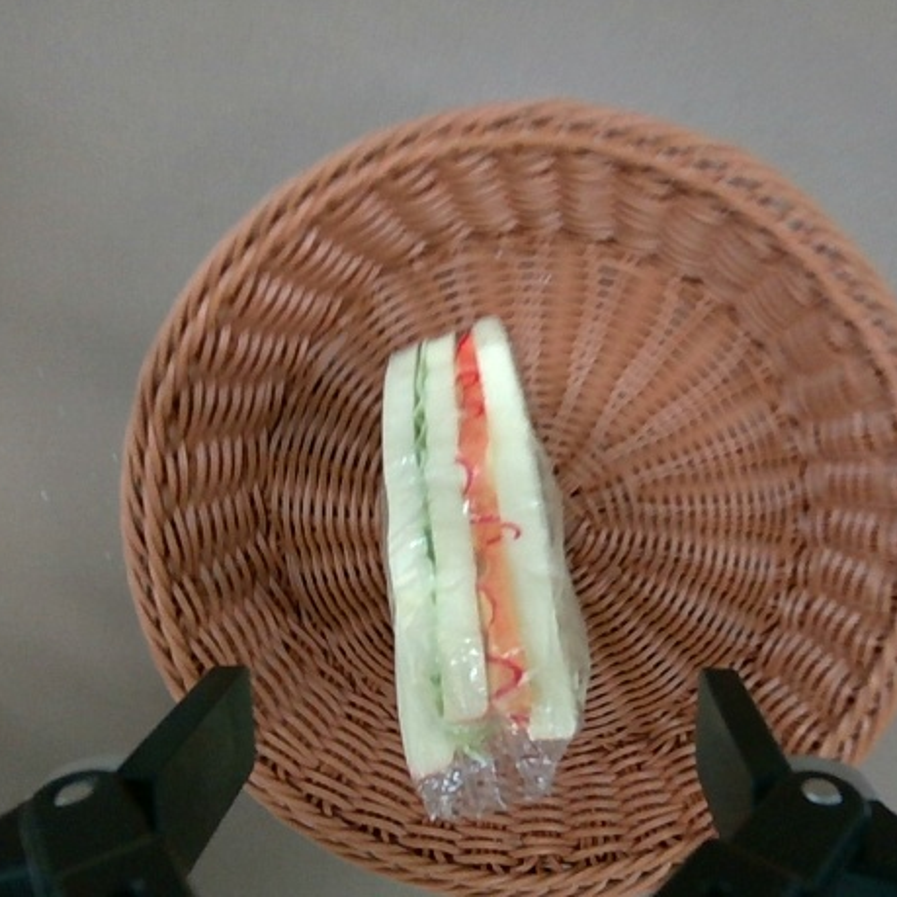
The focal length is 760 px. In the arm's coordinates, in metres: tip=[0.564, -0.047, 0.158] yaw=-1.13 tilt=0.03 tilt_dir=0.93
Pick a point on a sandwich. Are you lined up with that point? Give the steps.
Sandwich: at (475, 544)
Where the gripper would land: (496, 596)
Gap right in the image ≈ -0.007 m
Gap up in the image ≈ 0.012 m
Image right, in the arm's axes = (cos(yaw), sin(yaw)) = (cos(-1.13), sin(-1.13)) = (0.427, -0.904)
Image up, in the arm's axes = (-sin(yaw), cos(yaw)) = (0.904, 0.427)
Move = gap right × image right + gap up × image up = -0.007 × (0.427, -0.904) + 0.012 × (0.904, 0.427) = (0.008, 0.011) m
New position = tip + move = (0.564, -0.047) + (0.008, 0.011) = (0.572, -0.036) m
Distance to move = √(0.008² + 0.011²) = 0.014 m
Lined up (within 0.02 m)? 0.014 < 0.02, so yes
